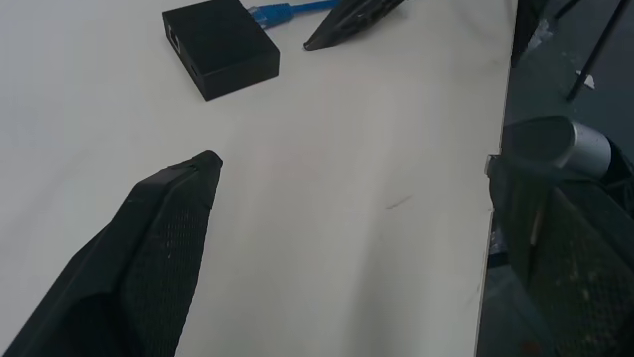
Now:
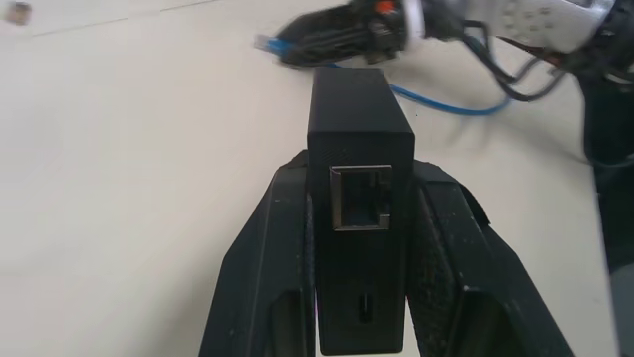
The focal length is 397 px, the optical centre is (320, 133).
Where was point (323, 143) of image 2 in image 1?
moved
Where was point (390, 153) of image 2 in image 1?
moved
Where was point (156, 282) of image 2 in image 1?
[85, 116]
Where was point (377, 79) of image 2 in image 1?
on the gripper
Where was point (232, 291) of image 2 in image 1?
on the gripper
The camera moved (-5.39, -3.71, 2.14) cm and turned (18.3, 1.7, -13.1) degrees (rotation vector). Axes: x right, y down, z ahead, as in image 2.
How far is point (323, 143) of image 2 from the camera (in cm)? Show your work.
Match in image 1: it moved, so can't triangulate
Depth: about 7.2 cm
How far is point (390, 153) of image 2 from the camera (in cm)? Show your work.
Match in image 1: it moved, so can't triangulate
Depth: about 7.2 cm
